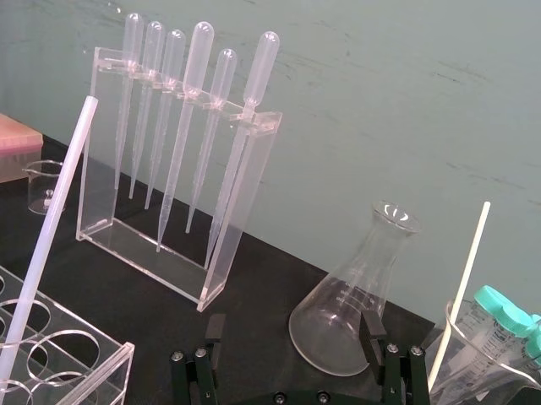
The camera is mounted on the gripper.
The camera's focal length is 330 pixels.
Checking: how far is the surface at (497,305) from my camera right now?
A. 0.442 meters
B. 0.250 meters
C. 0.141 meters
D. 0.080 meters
B.
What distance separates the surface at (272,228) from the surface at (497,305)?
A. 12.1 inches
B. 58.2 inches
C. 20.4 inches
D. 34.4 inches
C.
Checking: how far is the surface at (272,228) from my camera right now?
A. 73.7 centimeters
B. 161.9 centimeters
A.
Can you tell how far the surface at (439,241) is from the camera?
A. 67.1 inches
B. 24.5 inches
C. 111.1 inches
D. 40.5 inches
B.
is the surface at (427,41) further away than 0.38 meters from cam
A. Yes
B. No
A.
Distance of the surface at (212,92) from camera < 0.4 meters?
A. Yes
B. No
A.
